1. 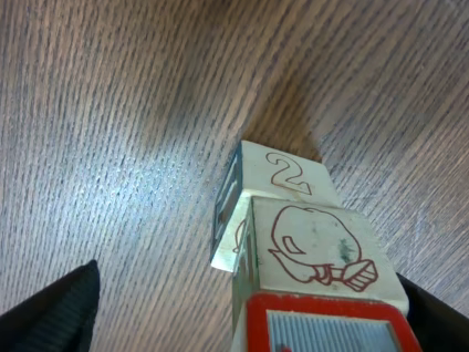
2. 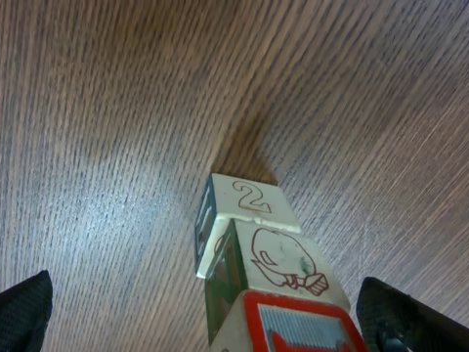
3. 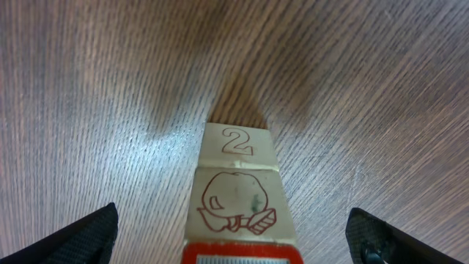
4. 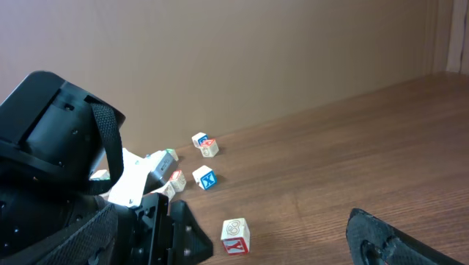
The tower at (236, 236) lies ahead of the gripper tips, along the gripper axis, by 13.4 cm.
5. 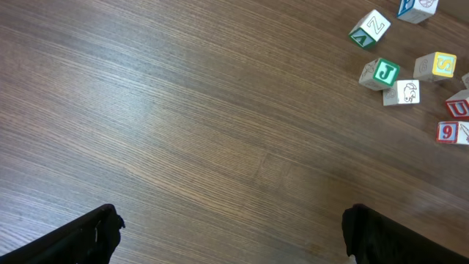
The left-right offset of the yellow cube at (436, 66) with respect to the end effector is 26.7 cm right.
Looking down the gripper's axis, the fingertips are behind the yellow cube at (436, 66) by 24.7 cm.
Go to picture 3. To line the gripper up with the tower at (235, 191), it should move 0.2 cm right and 2.0 cm up.
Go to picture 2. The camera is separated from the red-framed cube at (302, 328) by 7.1 cm.
